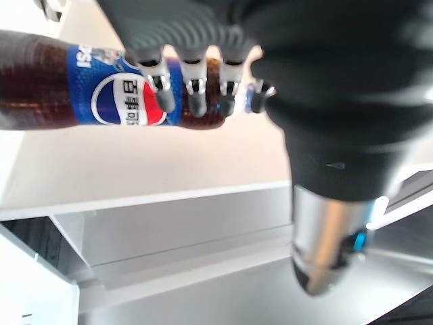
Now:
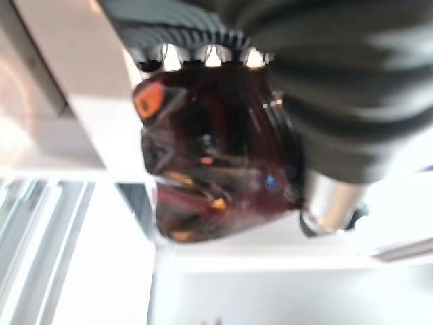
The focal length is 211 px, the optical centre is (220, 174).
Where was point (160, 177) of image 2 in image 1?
moved
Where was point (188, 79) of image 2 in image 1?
moved
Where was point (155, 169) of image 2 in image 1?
moved
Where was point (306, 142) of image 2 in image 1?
on the gripper
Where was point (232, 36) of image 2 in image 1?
on the gripper
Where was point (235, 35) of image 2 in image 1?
on the gripper
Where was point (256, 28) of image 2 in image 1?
on the gripper
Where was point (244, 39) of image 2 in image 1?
on the gripper
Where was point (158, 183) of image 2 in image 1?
moved
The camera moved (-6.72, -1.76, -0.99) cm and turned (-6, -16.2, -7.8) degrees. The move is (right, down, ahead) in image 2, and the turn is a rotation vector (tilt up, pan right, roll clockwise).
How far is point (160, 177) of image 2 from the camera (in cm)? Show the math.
Match in image 1: it moved, so can't triangulate
Estimated depth ≈ 9.2 cm
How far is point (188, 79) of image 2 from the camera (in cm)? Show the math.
Match in image 1: it moved, so can't triangulate
Estimated depth ≈ 9.5 cm
